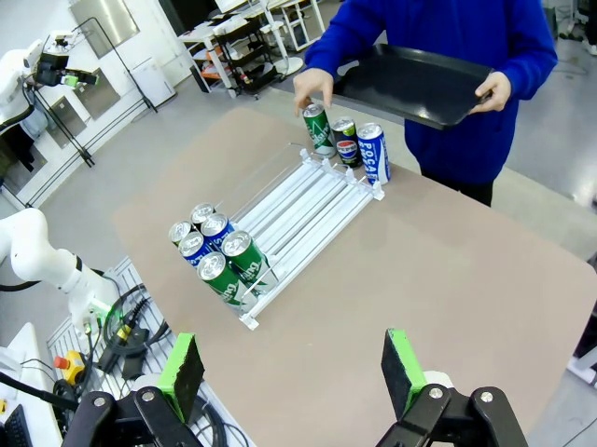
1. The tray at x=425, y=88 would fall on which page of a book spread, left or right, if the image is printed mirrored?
left
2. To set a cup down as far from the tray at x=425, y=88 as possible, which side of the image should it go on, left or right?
left
